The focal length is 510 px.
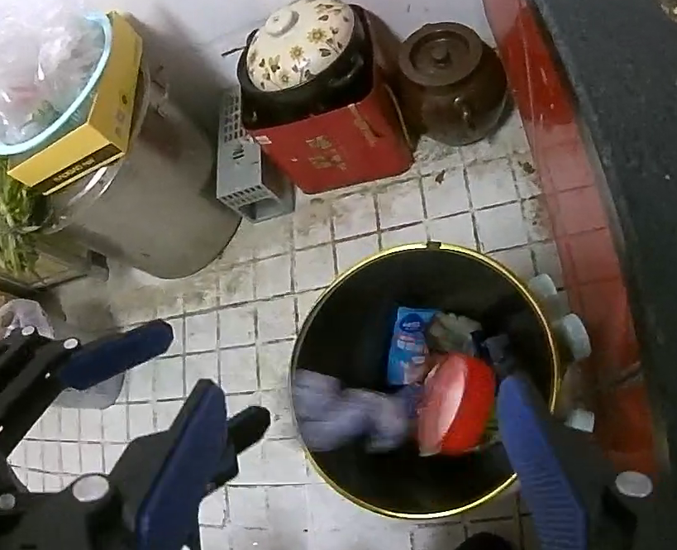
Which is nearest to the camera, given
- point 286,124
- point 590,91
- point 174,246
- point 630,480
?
point 630,480

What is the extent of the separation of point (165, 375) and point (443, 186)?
2.505 feet

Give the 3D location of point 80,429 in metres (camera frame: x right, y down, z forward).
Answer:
(-0.682, 0.407, 1.174)

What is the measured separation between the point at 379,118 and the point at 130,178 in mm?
484

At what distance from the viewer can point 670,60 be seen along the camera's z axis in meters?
0.16

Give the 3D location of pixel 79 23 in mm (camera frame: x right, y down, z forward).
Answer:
(-498, -471, 790)

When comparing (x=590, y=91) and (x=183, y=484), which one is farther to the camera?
(x=590, y=91)

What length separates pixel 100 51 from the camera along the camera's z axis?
0.81 m

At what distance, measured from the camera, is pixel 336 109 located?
2.818 ft

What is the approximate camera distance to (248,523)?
94.3 centimetres

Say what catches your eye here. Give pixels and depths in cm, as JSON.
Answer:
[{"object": "flowered lid", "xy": [301, 45], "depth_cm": 84.5}, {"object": "yellow box", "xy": [90, 116], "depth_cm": 75.3}, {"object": "big grey pot", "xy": [164, 207], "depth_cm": 100.3}, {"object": "brown jar", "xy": [454, 83], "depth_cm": 86.8}, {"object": "red tin", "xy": [338, 149], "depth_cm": 97.0}]

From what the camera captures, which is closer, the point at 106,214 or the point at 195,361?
the point at 106,214

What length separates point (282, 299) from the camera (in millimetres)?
1104

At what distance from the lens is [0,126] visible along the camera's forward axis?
2.480ft

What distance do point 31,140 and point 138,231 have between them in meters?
0.32

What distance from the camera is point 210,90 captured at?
1108mm

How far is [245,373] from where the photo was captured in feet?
3.50

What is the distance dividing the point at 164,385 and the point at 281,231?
457 millimetres
